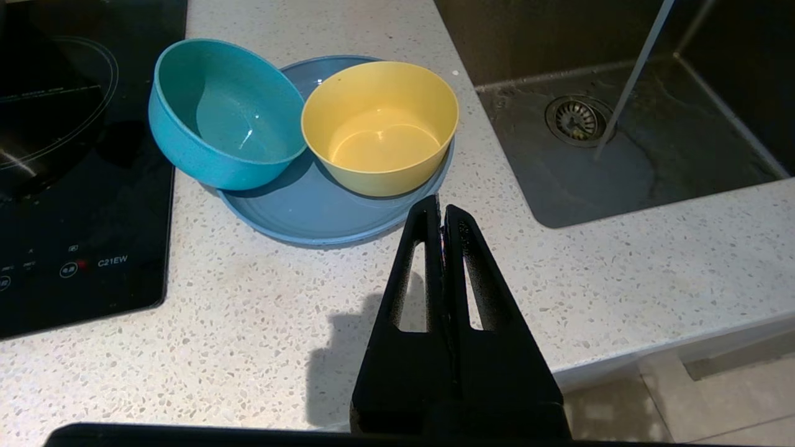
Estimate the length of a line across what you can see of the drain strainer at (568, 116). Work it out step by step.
True span ~ 8.9 cm
Edge pixels: (547, 109), (604, 129)
Span in the image = sqrt((604 - 547)**2 + (129 - 109)**2) = 60 px
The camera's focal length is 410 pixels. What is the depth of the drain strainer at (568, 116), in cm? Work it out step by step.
Depth = focal length * true span / span in the image = 410 * 8.9 / 60 = 60.8 cm
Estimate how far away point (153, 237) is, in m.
0.315
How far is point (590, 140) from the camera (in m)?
0.583
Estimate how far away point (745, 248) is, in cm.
30.8
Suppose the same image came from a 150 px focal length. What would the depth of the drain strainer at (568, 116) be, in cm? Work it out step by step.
Depth = focal length * true span / span in the image = 150 * 8.9 / 60 = 22.2 cm
